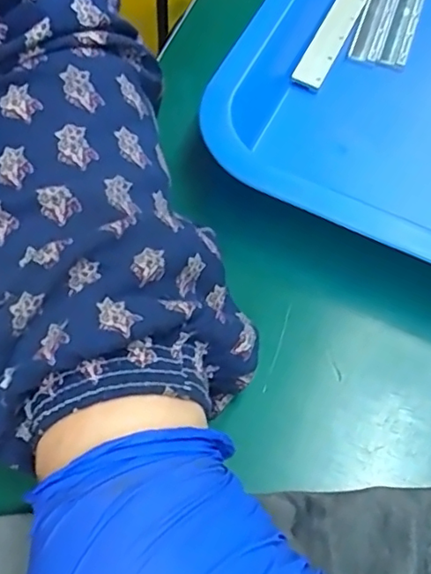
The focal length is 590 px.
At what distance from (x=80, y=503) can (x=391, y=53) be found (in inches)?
11.39

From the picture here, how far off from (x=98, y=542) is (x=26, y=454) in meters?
0.061

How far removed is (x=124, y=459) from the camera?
171 mm

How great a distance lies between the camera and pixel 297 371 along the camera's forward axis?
0.835 ft

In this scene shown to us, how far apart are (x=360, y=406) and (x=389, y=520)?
0.165ft

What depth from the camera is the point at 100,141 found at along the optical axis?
0.757ft

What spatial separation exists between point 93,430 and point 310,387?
0.343ft

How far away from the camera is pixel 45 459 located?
0.185 metres

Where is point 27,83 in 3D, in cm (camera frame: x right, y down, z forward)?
(-6.8, -7.4, 23.2)

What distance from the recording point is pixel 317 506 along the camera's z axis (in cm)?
21.8

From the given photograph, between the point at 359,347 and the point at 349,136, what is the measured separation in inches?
4.66

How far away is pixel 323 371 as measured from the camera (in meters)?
0.253

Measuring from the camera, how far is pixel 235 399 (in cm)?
24.9

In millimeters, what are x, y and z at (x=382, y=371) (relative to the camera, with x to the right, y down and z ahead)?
(74, 38, 253)

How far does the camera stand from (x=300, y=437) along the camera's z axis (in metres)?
0.241

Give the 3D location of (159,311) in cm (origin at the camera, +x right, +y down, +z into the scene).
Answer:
(-1.7, 0.8, 19.3)

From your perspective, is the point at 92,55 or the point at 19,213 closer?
the point at 19,213

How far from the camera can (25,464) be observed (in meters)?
0.210
